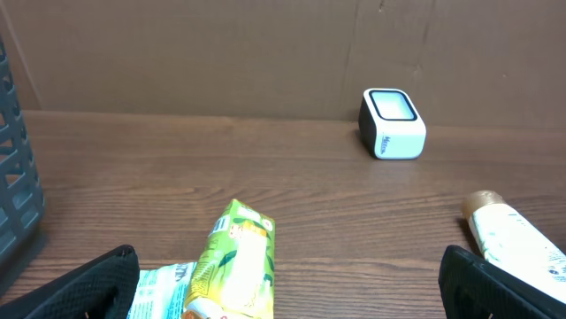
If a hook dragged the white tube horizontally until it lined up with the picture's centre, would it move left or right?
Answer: Left
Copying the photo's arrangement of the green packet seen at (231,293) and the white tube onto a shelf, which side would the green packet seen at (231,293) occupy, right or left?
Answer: Left
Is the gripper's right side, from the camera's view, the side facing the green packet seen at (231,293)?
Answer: No
